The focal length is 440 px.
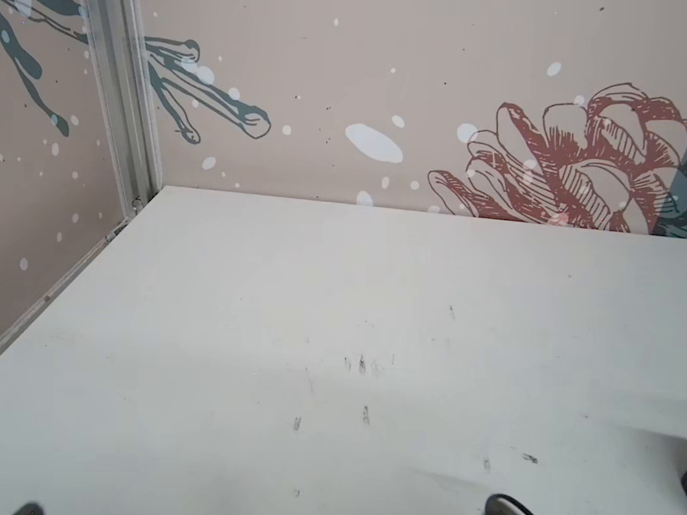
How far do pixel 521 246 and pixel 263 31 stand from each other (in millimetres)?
310

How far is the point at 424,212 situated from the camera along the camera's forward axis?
0.466 meters

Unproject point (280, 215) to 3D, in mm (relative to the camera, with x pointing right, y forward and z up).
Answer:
(-66, 436, 39)

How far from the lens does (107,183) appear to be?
45.9 cm

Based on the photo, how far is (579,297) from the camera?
1.214 feet

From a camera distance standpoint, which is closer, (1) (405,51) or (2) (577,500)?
(2) (577,500)

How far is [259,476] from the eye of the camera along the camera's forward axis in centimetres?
21.4

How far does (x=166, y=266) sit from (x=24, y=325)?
0.467 feet

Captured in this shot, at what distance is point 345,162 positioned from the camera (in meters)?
0.494

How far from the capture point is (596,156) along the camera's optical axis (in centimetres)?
48.0

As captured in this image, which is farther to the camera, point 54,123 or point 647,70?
point 647,70

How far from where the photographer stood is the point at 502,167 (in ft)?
1.605

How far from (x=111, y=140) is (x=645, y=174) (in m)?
0.545

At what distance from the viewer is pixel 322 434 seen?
0.785 feet

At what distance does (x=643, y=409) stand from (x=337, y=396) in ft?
0.571

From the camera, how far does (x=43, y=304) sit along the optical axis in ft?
1.202

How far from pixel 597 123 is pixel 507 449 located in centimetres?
33.7

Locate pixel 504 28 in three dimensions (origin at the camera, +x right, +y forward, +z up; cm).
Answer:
(13.7, 43.3, 19.1)

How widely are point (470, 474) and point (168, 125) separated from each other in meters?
0.437

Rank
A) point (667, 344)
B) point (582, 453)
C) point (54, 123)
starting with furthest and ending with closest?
1. point (54, 123)
2. point (667, 344)
3. point (582, 453)

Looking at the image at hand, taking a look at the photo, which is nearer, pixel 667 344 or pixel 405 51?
pixel 667 344

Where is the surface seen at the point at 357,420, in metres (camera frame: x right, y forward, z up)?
(0.006, 0.250, -0.086)

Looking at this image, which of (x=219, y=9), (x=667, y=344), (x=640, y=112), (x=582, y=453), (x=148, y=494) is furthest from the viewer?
(x=640, y=112)
